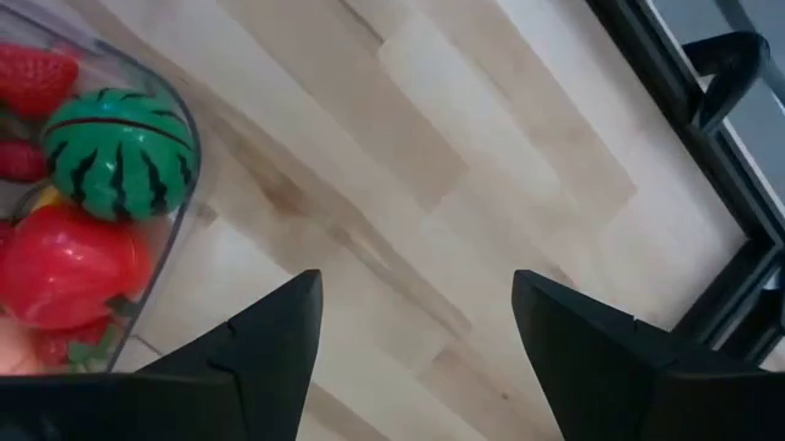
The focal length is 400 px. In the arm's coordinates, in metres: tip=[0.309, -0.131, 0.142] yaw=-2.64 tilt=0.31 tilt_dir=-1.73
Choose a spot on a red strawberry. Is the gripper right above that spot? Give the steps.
Red strawberry: pixel (39, 72)
Where the gripper would land: (361, 220)
Error right in the image ≈ -0.155 m
Error up in the image ≈ 0.077 m
Image right, in the arm's axes = (cos(yaw), sin(yaw)) = (cos(-2.64), sin(-2.64)) = (-0.877, -0.481)
Image up, in the arm's axes = (-sin(yaw), cos(yaw)) = (0.481, -0.877)
Move = error right × image right + error up × image up = -0.155 × (-0.877, -0.481) + 0.077 × (0.481, -0.877) = (0.173, 0.007) m
Target = tip + move = (0.309, -0.131) + (0.173, 0.007) = (0.482, -0.124) m
Distance to move = √(0.173² + 0.007²) = 0.173 m
Lined up (within 0.02 m)? 0.173 ≥ 0.02, so no
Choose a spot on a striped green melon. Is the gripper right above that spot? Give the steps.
Striped green melon: pixel (118, 140)
Where the gripper would land: (361, 220)
Error right in the image ≈ -0.111 m
Error up in the image ≈ 0.045 m
Image right, in the arm's axes = (cos(yaw), sin(yaw)) = (cos(-2.64), sin(-2.64)) = (-0.877, -0.481)
Image up, in the arm's axes = (-sin(yaw), cos(yaw)) = (0.481, -0.877)
Move = error right × image right + error up × image up = -0.111 × (-0.877, -0.481) + 0.045 × (0.481, -0.877) = (0.119, 0.014) m
Target = tip + move = (0.309, -0.131) + (0.119, 0.014) = (0.428, -0.117) m
Distance to move = √(0.119² + 0.014²) = 0.120 m
Lined up (within 0.02 m)? 0.120 ≥ 0.02, so no
